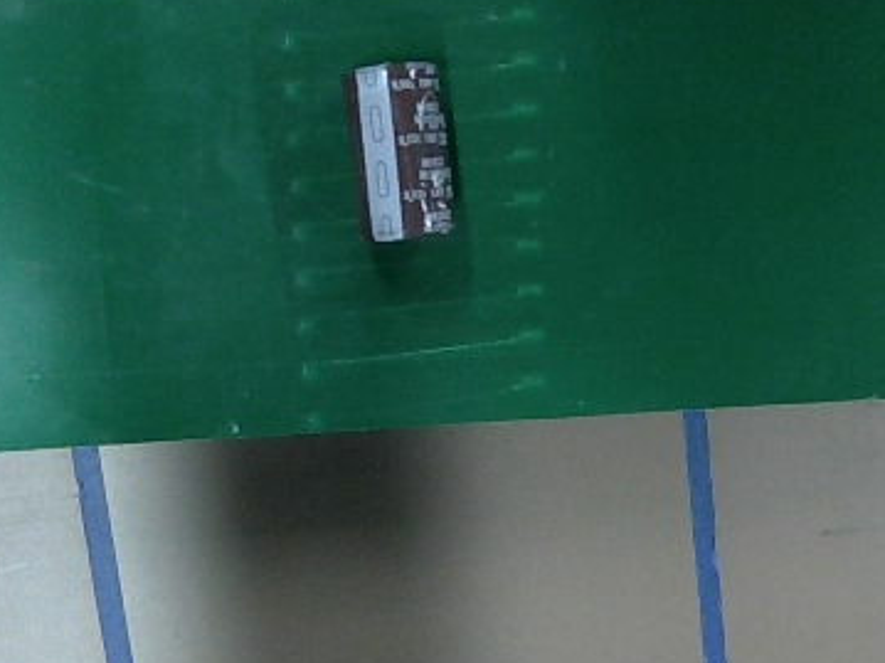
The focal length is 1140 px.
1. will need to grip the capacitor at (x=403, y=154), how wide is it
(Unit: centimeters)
Probably around 2.9 centimeters.
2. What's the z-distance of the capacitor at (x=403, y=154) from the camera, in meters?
Approximately 0.358 meters.
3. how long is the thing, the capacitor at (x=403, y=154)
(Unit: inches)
Around 2.2 inches long.
